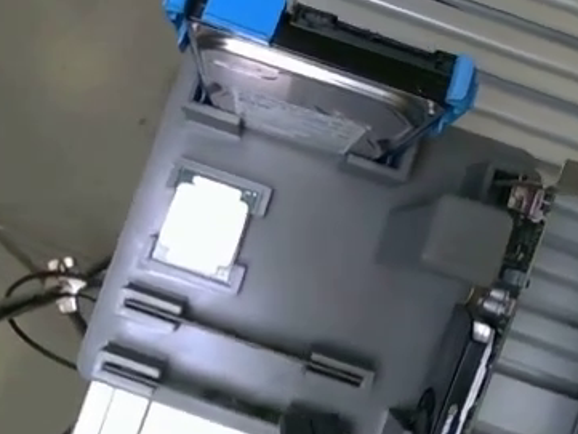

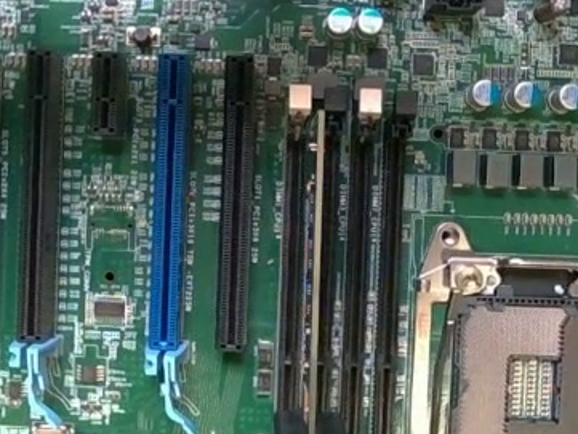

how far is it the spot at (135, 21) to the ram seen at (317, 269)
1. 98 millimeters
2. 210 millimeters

1

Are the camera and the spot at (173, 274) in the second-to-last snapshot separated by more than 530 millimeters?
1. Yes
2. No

2

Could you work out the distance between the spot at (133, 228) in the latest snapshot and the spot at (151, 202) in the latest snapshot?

10 millimeters

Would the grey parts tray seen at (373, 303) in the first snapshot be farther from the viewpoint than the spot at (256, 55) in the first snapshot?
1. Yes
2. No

1

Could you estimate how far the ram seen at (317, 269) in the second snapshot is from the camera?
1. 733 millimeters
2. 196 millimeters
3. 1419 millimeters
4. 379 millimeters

2

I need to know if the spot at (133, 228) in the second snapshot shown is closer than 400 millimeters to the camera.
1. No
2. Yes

2

